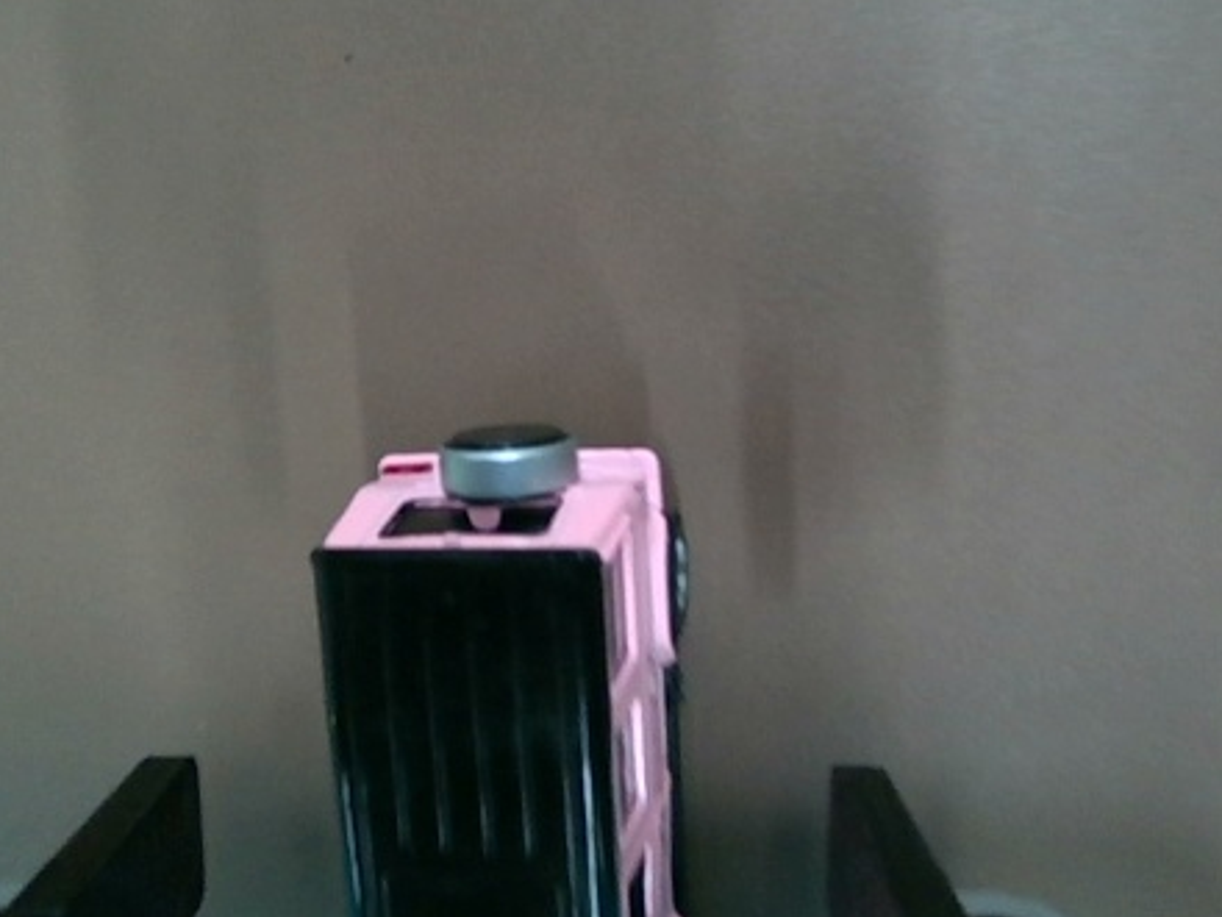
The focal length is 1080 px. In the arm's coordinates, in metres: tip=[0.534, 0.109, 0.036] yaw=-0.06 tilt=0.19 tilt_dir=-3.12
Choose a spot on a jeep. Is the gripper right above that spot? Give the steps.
Jeep: pixel (504, 771)
Going straight down, the gripper lands at: (524, 787)
Offset right in the picture ≈ 0.001 m
Offset up in the picture ≈ 0.011 m
Picture right, in the arm's axes = (cos(yaw), sin(yaw)) = (cos(-0.06), sin(-0.06)) = (0.998, -0.060)
Picture up, in the arm's axes = (-sin(yaw), cos(yaw)) = (0.060, 0.998)
Move = offset right × picture right + offset up × picture up = 0.001 × (0.998, -0.060) + 0.011 × (0.060, 0.998) = (0.002, 0.011) m
New position = tip + move = (0.534, 0.109) + (0.002, 0.011) = (0.536, 0.120) m
Distance to move = √(0.002² + 0.011²) = 0.011 m
Lined up (within 0.02 m)? 0.011 < 0.02, so yes
